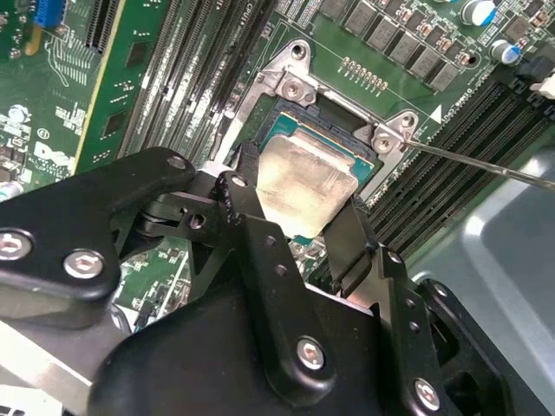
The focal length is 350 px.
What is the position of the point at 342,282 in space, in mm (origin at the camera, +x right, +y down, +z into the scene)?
(25, 29, 129)

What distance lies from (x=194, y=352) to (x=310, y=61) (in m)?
0.116

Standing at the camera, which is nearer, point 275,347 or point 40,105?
point 275,347

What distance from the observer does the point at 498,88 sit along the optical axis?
0.451 ft

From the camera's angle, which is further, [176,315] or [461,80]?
[461,80]

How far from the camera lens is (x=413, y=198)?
0.168 metres

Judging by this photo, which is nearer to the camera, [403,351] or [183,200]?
[403,351]

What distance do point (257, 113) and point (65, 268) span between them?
0.106 meters

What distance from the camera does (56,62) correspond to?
0.451 ft

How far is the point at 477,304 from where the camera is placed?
6.11 inches

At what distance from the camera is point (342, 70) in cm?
13.7

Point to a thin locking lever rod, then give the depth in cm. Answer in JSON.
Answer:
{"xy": [485, 166], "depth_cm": 11.0}

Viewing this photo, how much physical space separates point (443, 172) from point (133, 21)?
142 mm

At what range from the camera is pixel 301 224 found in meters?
0.154

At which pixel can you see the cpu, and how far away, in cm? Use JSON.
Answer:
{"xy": [307, 182], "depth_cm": 14.3}

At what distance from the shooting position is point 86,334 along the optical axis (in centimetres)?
5.9

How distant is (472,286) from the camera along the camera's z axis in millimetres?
162

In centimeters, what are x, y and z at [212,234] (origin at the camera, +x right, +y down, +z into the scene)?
(-2.0, 0.9, 10.6)

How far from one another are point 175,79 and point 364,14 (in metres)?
0.077
